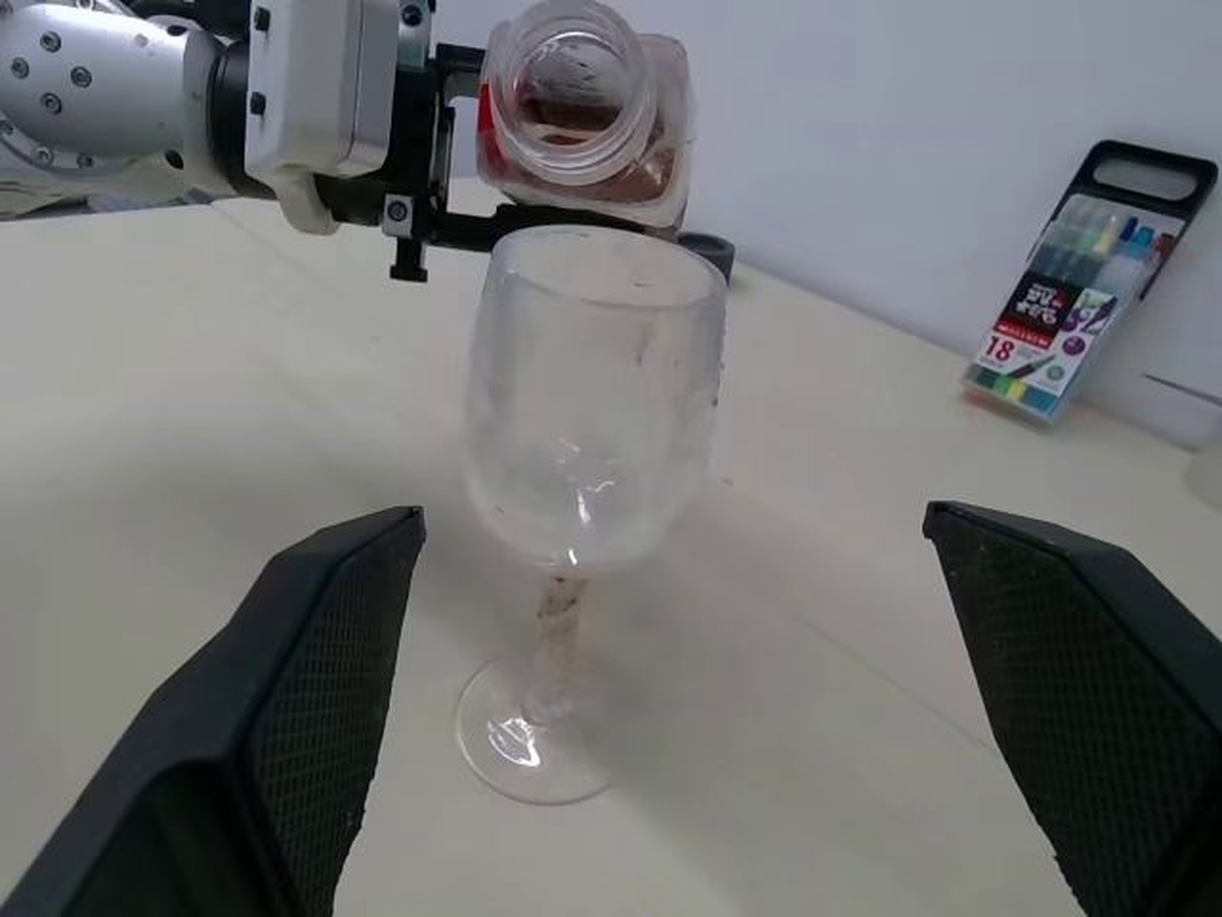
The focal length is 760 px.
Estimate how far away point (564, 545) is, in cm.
21.7
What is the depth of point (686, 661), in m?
0.32
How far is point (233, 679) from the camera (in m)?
0.06
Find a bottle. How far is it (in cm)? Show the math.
Location: (587, 106)
Opposite edges: (481, 84), (690, 131)
Span in pixels = √((690 − 481)² + (131 − 84)²) = 214 px
Physical span ≈ 6.0 cm
Distance = focal length × physical span / span in pixels = 760 × 6.0 / 214 = 21.3 cm
